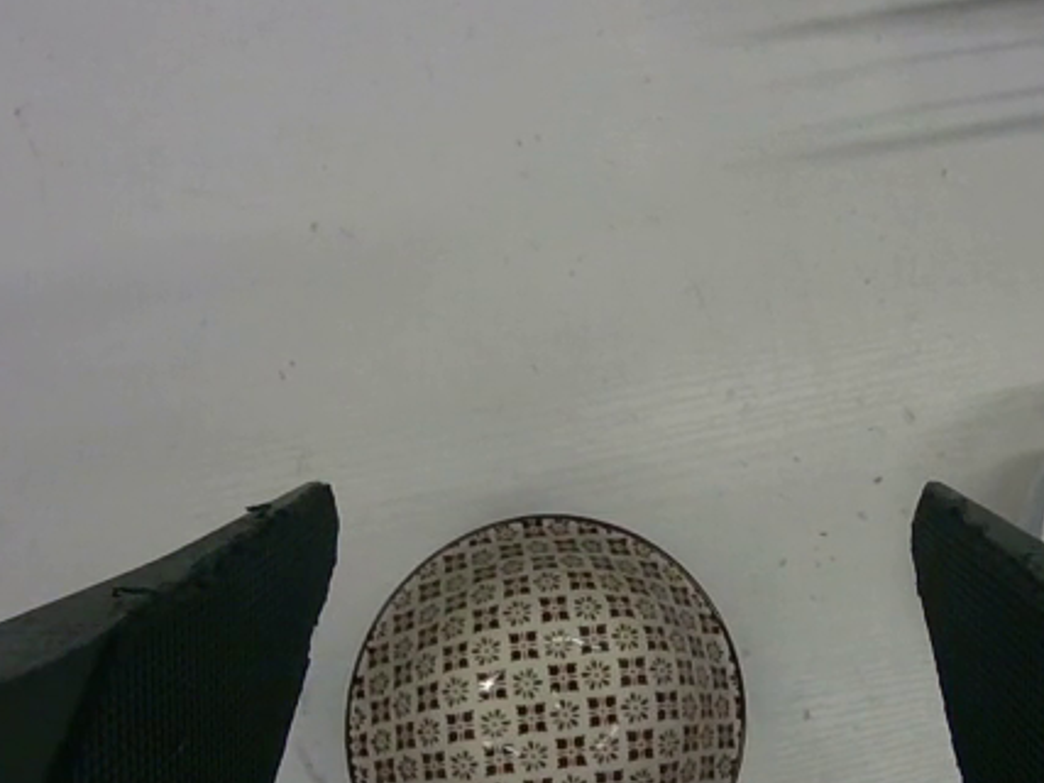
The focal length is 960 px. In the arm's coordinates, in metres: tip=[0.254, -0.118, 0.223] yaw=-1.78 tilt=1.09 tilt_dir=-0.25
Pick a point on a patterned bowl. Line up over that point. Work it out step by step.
Patterned bowl: pixel (546, 718)
Going straight down, the gripper lands at: (591, 599)
Error right in the image ≈ -0.014 m
Error up in the image ≈ -0.040 m
Image right, in the arm's axes = (cos(yaw), sin(yaw)) = (cos(-1.78), sin(-1.78)) = (-0.208, -0.978)
Image up, in the arm's axes = (-sin(yaw), cos(yaw)) = (0.978, -0.208)
Move = error right · image right + error up · image up = -0.014 · (-0.208, -0.978) + (-0.040) · (0.978, -0.208) = (-0.036, 0.022) m
Goal = tip + move = (0.254, -0.118) + (-0.036, 0.022) = (0.218, -0.096) m
Distance to move = √((-0.036)² + 0.022²) = 0.042 m
Lined up before moving (within 0.02 m)? 0.042 ≥ 0.02, so no
